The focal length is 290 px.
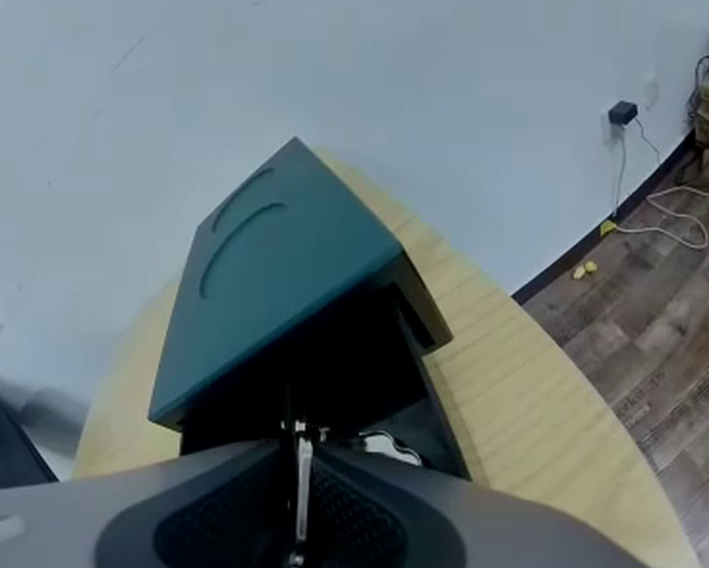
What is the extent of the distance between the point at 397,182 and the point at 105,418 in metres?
0.654

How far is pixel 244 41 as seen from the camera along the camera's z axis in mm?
351

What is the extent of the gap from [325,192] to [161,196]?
0.423m

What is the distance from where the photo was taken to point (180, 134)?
387mm

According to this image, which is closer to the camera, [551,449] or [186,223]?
[551,449]

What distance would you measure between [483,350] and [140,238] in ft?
1.844

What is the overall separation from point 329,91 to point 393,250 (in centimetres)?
45.2

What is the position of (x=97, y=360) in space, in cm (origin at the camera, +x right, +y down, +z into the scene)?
(-64.0, 18.8, 54.1)

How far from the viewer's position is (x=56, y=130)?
0.295 metres

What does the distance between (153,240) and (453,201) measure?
1.991 feet

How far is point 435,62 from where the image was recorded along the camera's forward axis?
1.503 feet

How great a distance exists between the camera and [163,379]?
0.130 metres

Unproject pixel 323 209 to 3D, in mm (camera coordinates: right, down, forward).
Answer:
(-15, -38, 145)

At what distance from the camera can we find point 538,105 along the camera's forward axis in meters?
0.565

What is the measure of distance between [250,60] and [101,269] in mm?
472

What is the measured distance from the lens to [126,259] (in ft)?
1.488

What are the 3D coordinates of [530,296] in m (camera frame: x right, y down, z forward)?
(0.550, 0.032, 0.875)

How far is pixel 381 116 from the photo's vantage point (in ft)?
1.582

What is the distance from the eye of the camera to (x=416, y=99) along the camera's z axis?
0.483m

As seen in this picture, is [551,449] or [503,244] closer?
[551,449]

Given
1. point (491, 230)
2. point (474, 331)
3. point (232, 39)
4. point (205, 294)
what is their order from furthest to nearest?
point (491, 230), point (232, 39), point (205, 294), point (474, 331)

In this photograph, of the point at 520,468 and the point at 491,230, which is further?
the point at 491,230

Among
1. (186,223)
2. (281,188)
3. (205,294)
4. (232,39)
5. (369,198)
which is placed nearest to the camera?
(205,294)
